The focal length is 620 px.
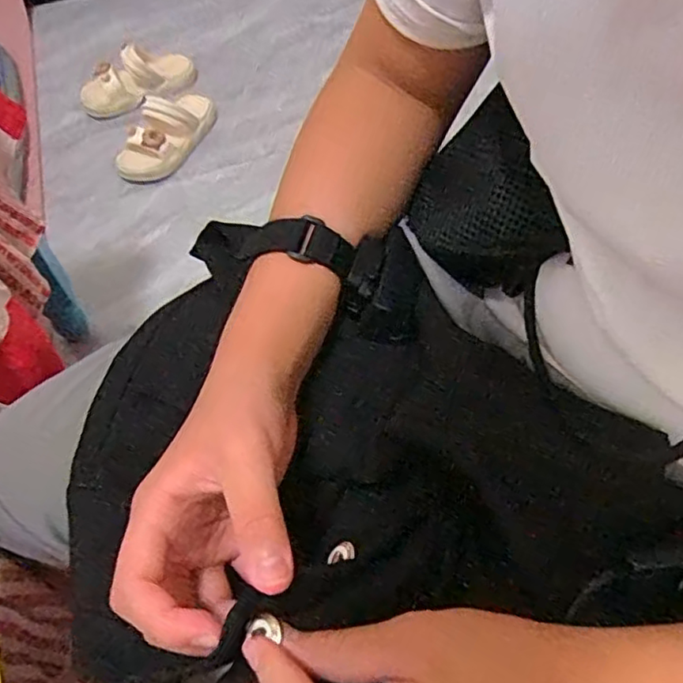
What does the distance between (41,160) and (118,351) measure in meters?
1.013

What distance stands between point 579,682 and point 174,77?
4.480 feet

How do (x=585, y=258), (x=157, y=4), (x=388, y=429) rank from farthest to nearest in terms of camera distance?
(x=157, y=4) > (x=388, y=429) > (x=585, y=258)

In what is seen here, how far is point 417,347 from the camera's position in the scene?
0.372 meters

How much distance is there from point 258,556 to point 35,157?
3.955ft

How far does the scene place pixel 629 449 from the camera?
309mm

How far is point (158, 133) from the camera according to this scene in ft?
3.904

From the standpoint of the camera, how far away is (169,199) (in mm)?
1186

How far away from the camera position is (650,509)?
0.297 metres

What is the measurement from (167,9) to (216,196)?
0.563 m

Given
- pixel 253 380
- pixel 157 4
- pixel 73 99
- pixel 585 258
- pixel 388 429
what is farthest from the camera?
pixel 157 4

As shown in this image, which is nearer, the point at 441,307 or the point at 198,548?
the point at 198,548

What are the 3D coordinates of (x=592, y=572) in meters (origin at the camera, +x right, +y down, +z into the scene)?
(0.117, 0.108, 0.298)

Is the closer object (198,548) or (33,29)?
(198,548)

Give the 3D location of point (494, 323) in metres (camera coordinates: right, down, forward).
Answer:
(0.087, -0.010, 0.361)

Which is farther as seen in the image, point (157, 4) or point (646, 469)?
point (157, 4)

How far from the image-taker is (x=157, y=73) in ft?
4.309

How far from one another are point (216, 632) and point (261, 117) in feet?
3.872

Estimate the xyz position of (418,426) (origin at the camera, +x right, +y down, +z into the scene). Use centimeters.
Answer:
(4.4, 4.9, 36.0)

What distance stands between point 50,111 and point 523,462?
1258mm

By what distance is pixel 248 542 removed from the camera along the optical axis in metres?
0.267

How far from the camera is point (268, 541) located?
0.872 ft

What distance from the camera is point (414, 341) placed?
1.224 feet
